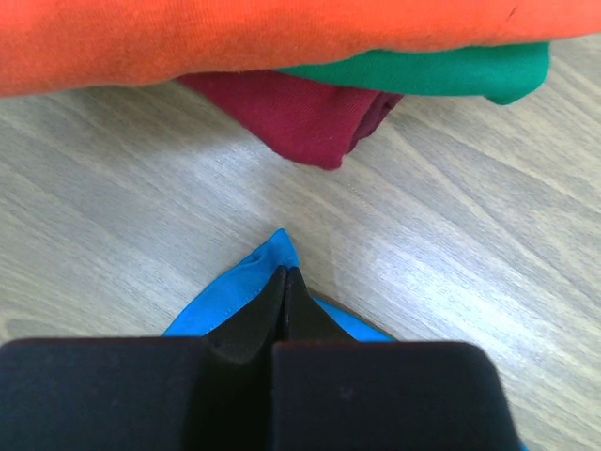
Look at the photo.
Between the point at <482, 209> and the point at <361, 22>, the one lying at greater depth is the point at <482, 209>.
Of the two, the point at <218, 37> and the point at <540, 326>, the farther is the point at <540, 326>.
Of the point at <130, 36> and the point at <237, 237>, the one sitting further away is the point at <237, 237>.
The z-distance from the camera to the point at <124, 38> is 2.6 inches.
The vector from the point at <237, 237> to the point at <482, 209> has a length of 4.2 inches.
